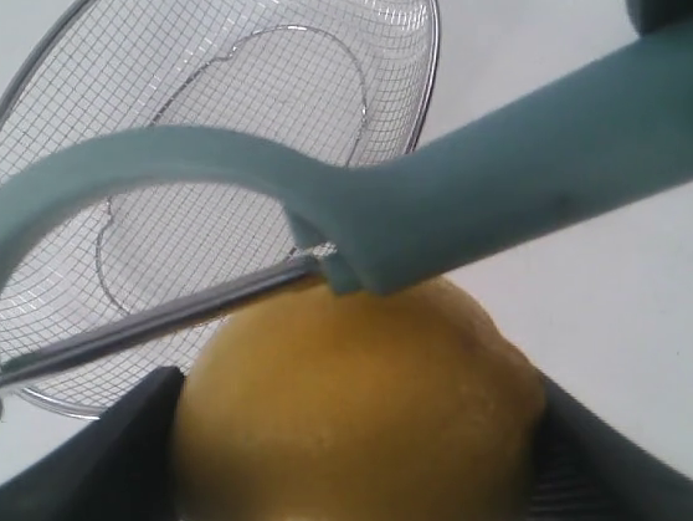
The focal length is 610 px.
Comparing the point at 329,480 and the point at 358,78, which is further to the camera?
the point at 358,78

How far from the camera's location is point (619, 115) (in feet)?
0.27

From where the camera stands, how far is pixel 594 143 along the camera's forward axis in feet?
0.27

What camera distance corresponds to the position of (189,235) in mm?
368

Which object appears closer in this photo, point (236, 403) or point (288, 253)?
point (236, 403)

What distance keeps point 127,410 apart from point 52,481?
0.067ft

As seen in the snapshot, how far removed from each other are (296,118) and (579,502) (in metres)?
0.32

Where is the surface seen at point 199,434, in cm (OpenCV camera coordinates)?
(-2.4, 2.8, 9.9)

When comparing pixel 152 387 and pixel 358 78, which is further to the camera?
pixel 358 78

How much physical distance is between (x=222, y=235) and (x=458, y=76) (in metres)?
0.17

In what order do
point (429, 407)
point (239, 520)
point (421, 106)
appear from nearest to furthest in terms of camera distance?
point (239, 520) → point (429, 407) → point (421, 106)

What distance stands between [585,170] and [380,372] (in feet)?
0.13

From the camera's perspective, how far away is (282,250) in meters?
0.36

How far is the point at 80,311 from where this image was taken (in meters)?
0.36

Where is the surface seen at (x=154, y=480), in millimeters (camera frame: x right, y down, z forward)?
(-32, 37, 105)

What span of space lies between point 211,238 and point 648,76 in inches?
12.20

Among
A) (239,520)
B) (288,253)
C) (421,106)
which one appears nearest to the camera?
(239,520)

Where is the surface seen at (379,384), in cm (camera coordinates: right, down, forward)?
(0.5, 1.9, 9.2)

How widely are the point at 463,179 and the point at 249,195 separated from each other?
29.6 centimetres

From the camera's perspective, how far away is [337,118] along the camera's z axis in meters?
0.38

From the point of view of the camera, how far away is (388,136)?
362 mm

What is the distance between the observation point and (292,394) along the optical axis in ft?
0.30

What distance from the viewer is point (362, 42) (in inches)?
14.84
